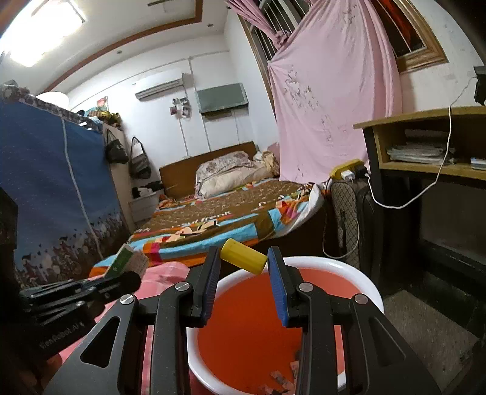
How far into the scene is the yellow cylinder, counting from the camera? 0.106 m
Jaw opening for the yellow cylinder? 0.014 m
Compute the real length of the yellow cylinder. 0.028 m
